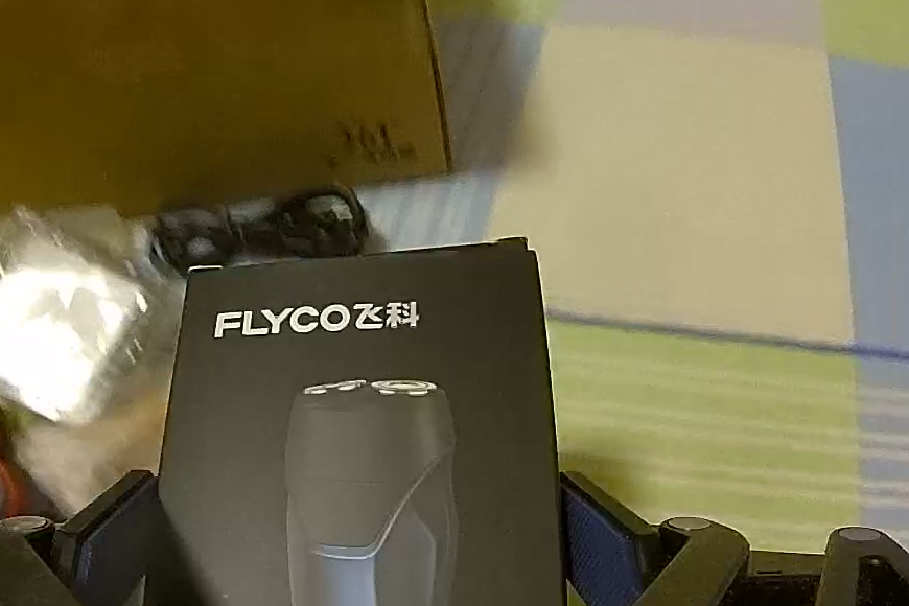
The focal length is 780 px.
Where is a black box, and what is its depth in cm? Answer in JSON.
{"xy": [359, 500], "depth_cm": 12.2}
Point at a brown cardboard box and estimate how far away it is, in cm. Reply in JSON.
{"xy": [157, 1], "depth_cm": 24.4}
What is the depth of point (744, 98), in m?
0.317
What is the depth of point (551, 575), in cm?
11.3
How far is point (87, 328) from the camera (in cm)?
26.8
